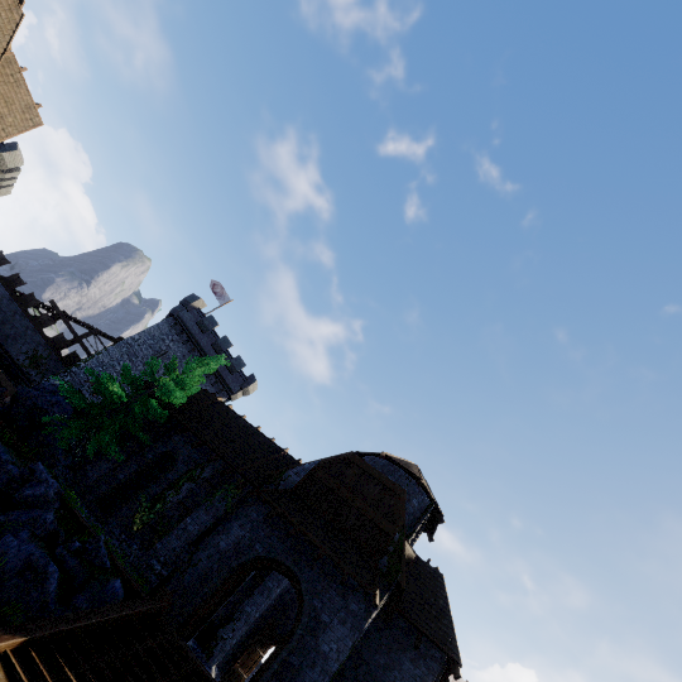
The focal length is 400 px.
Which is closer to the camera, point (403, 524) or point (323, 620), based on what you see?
point (323, 620)

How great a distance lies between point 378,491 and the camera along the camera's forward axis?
54.9 ft

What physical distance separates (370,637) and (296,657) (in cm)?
418

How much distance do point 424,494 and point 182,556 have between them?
11847 millimetres

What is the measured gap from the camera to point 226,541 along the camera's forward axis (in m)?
15.0

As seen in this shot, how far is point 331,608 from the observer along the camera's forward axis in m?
13.4

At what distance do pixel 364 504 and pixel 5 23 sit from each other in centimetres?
2366

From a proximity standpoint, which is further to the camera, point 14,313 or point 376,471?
point 14,313

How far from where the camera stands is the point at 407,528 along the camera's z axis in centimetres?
1961

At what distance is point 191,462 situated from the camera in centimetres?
2091

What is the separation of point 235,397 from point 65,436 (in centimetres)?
2539

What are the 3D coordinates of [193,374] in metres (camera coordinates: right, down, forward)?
(-7.75, 1.88, 21.83)

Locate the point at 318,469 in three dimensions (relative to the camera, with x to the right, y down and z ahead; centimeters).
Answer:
(-93, 566, 1740)

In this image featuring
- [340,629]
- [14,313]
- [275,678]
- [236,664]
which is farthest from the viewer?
[14,313]

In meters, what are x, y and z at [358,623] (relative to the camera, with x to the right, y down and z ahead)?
(0.59, 9.50, 13.00)

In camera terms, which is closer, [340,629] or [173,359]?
[340,629]

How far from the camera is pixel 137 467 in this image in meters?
20.5

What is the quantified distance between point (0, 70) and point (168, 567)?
23.4m

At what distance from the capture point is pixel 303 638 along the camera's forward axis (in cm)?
1272

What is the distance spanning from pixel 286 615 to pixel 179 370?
2536 centimetres

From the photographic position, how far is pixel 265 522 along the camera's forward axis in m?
15.6

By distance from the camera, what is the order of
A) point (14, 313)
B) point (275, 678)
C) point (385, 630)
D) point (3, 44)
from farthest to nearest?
1. point (14, 313)
2. point (3, 44)
3. point (385, 630)
4. point (275, 678)

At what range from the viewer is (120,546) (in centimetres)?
1741
